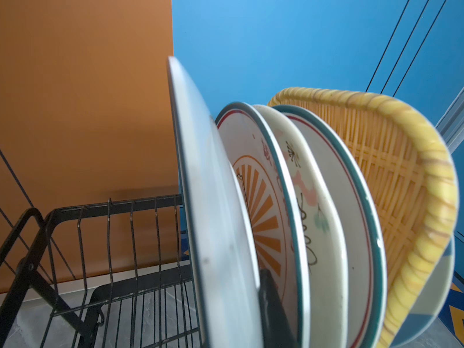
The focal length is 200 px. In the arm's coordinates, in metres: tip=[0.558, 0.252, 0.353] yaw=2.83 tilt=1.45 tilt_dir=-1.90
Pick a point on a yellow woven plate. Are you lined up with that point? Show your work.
Yellow woven plate: at (396, 145)
Going straight down, the gripper lands at: (251, 281)
Gap right in the image ≈ 0.073 m
Gap up in the image ≈ 0.047 m
Image right, in the arm's axes = (cos(yaw), sin(yaw)) = (cos(2.83), sin(2.83)) = (-0.952, 0.307)
Image up, in the arm's axes = (-sin(yaw), cos(yaw)) = (-0.307, -0.952)
Move = gap right · image right + gap up · image up = 0.073 · (-0.952, 0.307) + 0.047 · (-0.307, -0.952) = (-0.084, -0.022) m
Goal = tip + move = (0.558, 0.252) + (-0.084, -0.022) = (0.474, 0.230) m
Distance to move = √((-0.084)² + (-0.022)²) = 0.087 m
Lined up (within 0.02 m)? 0.087 ≥ 0.02, so no
